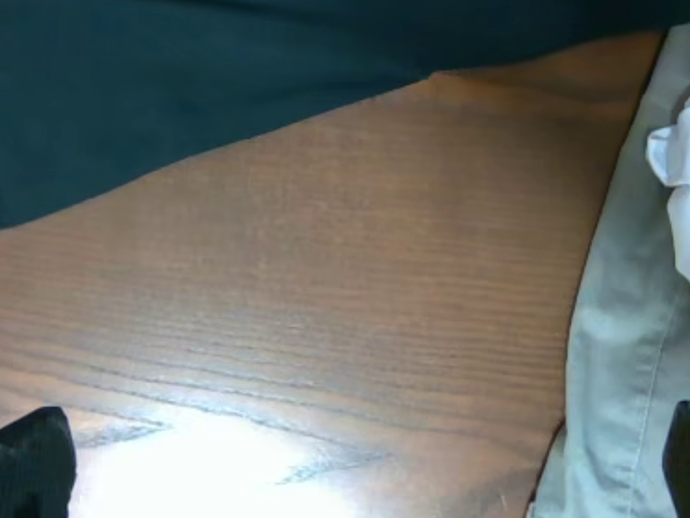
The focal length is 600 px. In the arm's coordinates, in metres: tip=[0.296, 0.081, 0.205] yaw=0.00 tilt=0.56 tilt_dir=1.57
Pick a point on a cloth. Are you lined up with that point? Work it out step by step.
Cloth: pixel (54, 69)
Going straight down, the gripper lands at: (363, 357)
Error right in the picture ≈ -0.167 m
Error up in the picture ≈ 0.150 m
Picture right, in the arm's axes = (cos(yaw), sin(yaw)) = (cos(0.00), sin(0.00)) = (1.000, 0.000)
Picture up, in the arm's axes = (-sin(yaw), cos(yaw)) = (0.000, 1.000)
Move = error right × picture right + error up × picture up = -0.167 × (1.000, 0.000) + 0.150 × (0.000, 1.000) = (-0.167, 0.150) m
Target = tip + move = (0.296, 0.081) + (-0.167, 0.150) = (0.129, 0.231) m
Length of the move = √((-0.167)² + 0.150²) = 0.224 m
Lined up (within 0.02 m)? 0.224 ≥ 0.02, so no
